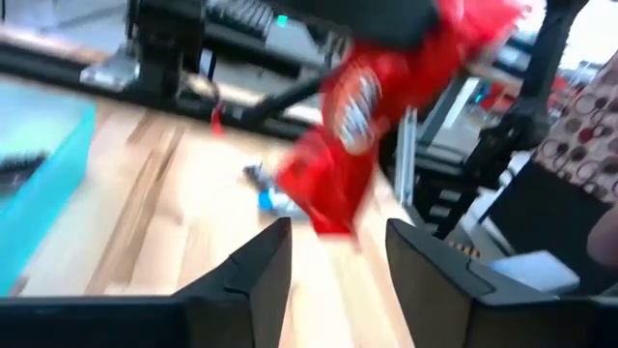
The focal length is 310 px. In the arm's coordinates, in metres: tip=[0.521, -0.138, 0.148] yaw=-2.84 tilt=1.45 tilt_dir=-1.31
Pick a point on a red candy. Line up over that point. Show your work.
Red candy: at (352, 126)
Where the gripper would land: (340, 231)
Gap right in the picture ~ -0.009 m (measured in the arm's xy plane; from this camera angle, the point appears right of the landing spot)
Gap up in the picture ~ 0.008 m
Picture right, in the arm's axes = (cos(yaw), sin(yaw)) = (cos(-2.84), sin(-2.84)) = (-0.955, -0.297)
Picture up, in the arm's axes = (-sin(yaw), cos(yaw)) = (0.297, -0.955)
Move = gap right * picture right + gap up * picture up = -0.009 * (-0.955, -0.297) + 0.008 * (0.297, -0.955) = (0.011, -0.005) m
Goal = tip + move = (0.521, -0.138) + (0.011, -0.005) = (0.532, -0.143) m
Length of the move = sqrt(0.011**2 + (-0.005)**2) = 0.012 m
Lined up to begin with (within 0.02 m)? 0.012 < 0.02, so yes
